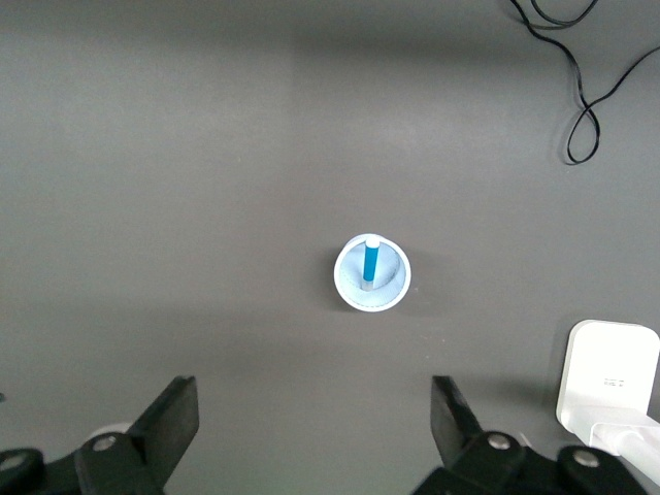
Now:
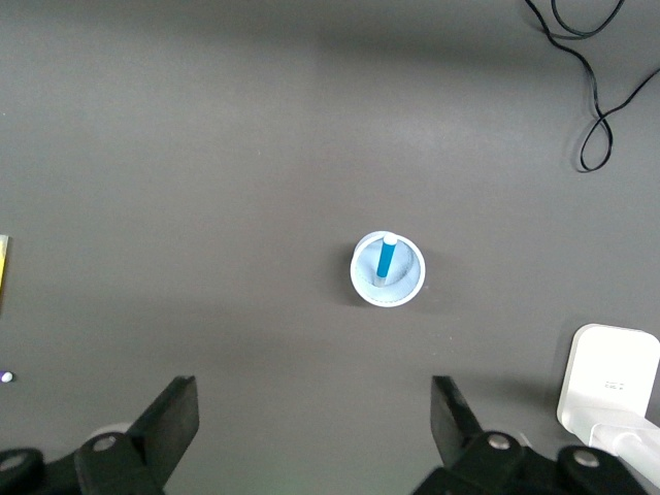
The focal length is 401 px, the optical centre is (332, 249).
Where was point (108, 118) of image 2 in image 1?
[86, 130]
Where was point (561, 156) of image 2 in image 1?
[548, 149]
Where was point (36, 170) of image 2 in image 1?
[16, 187]
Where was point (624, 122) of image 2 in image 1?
[611, 111]
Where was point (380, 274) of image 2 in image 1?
[366, 278]
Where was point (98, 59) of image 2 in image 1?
[73, 71]
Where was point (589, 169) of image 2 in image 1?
[577, 161]
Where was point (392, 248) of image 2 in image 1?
[375, 251]
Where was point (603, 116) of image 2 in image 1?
[589, 106]
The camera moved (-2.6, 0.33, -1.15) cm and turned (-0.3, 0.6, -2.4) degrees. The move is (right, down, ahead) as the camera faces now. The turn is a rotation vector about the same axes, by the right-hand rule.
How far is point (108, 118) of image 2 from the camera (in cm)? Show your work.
Same point in image 1: (86, 130)
Lens distortion: small
With the camera's turn undone = (86, 130) rotated by (0.3, -0.6, 2.4) degrees = (85, 117)
Disparity in x = 85 - 108 = -23 px
Pixels from centre = 85 - 332 = -247 px
Depth = (focal length * move right - pixels from centre * move ahead) / disparity = (401 * (-2.6) - (-247) * (-1.15)) / (-23) = (-1042.6 - 284.05) / (-23) = -1326.65 / (-23) = 57.7 cm
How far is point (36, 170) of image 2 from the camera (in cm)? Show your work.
Same point in image 1: (16, 187)
Lens distortion: small
With the camera's turn undone = (16, 187) rotated by (0.3, -0.6, 2.4) degrees = (12, 171)
Disparity in x = 12 - 36 = -24 px
Pixels from centre = 12 - 332 = -320 px
Depth = (focal length * move right - pixels from centre * move ahead) / disparity = (401 * (-2.6) - (-320) * (-1.15)) / (-24) = (-1042.6 - 368) / (-24) = -1410.6 / (-24) = 58.8 cm
